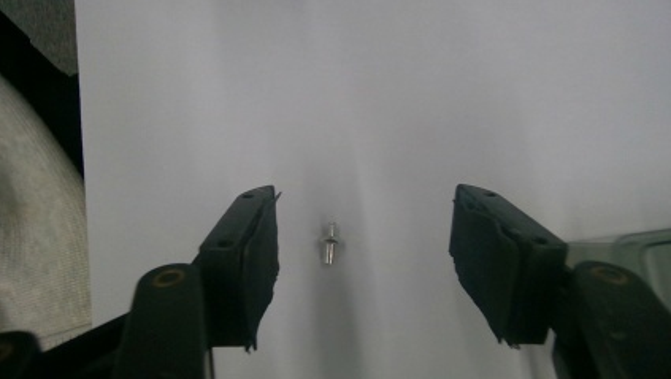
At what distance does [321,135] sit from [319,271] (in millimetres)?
59

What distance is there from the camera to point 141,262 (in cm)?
14.2

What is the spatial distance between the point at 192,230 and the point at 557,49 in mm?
184

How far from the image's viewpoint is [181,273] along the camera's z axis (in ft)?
0.22

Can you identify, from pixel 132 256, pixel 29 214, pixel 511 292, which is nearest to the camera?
pixel 511 292

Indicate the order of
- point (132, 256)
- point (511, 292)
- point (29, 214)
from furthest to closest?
point (29, 214) > point (132, 256) > point (511, 292)

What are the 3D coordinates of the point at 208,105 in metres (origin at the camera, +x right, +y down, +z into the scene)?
(-0.055, -0.037, 0.150)

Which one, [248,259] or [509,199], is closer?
[248,259]

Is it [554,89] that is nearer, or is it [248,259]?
[248,259]

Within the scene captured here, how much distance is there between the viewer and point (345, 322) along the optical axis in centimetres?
14.3

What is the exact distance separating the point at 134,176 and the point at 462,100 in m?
0.15

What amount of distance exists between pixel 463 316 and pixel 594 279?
90 millimetres

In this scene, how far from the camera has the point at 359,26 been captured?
0.16m

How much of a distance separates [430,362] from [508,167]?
91mm

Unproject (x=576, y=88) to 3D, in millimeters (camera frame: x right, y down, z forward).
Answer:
(111, -47, 159)

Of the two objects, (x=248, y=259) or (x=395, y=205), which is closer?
(x=248, y=259)

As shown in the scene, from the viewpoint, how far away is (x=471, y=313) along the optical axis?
146 millimetres

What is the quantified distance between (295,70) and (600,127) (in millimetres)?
141

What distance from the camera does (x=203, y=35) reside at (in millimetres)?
153

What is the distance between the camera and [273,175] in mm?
148

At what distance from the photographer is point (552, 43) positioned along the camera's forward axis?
6.31 inches

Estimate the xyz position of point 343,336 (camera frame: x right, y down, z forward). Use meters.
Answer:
(0.003, 0.061, 0.142)

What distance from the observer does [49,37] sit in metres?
0.74
